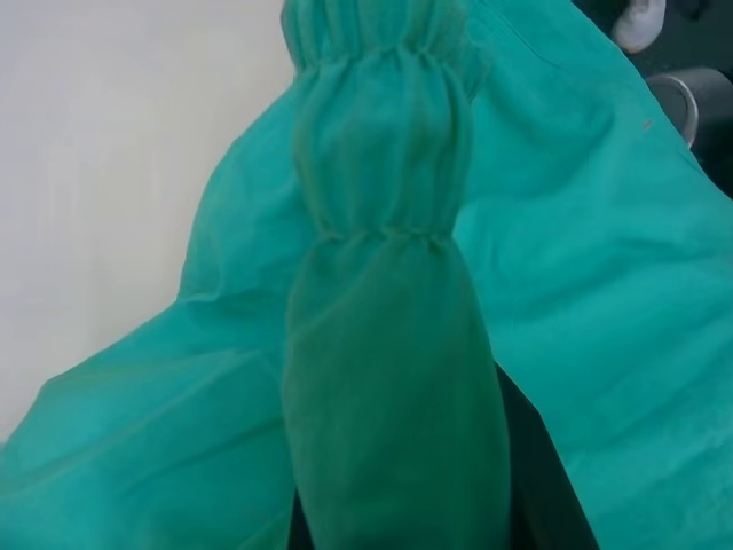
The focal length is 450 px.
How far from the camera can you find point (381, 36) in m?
0.070

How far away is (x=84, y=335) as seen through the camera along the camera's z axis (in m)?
0.199

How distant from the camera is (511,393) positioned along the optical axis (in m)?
0.071

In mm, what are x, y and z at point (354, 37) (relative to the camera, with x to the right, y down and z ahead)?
(-2, -38, 70)

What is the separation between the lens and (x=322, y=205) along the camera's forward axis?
0.066m

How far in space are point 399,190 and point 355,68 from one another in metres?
0.021

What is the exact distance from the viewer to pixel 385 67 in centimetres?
6.9

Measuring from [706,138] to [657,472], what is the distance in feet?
0.900

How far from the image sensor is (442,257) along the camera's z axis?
6.1 centimetres

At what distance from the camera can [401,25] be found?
7.1 cm

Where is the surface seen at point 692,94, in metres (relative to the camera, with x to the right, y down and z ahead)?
(0.207, -0.118, 0.283)

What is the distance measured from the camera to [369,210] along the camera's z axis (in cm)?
6.4

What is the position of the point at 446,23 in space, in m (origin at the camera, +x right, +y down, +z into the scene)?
(0.013, -0.043, 0.075)

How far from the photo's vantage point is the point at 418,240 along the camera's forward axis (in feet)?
0.201
